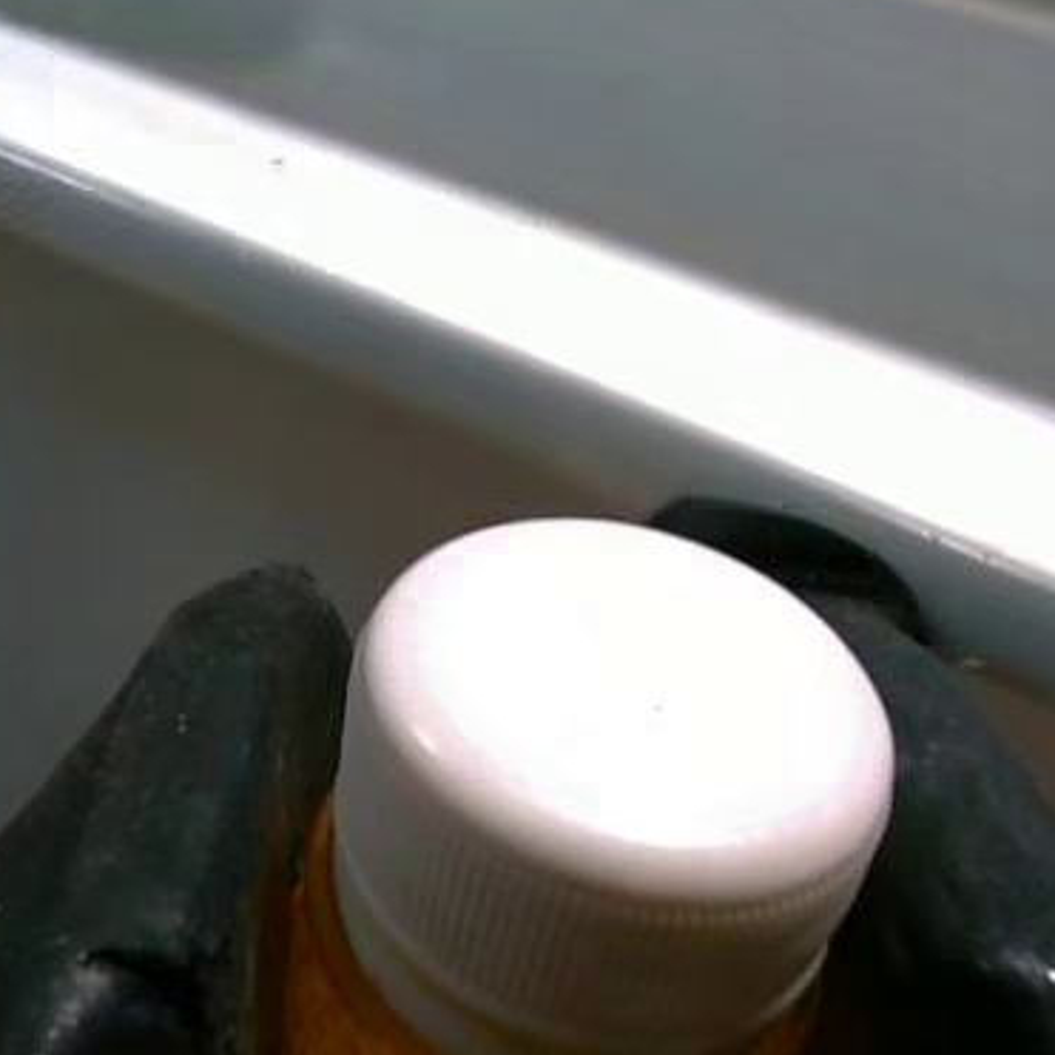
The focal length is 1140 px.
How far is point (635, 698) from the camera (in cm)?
6.2
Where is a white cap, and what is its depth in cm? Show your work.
Pixel: (618, 774)
Endpoints: (352, 704), (839, 917)
Apparent size = sqrt((839 - 352)**2 + (917 - 704)**2) = 532 px
Real size ~ 2.8 cm
Depth = focal length * real size / apparent size = 1140 * 2.8 / 532 = 6.0 cm
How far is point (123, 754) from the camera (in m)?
0.07
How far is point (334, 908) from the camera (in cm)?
6.7
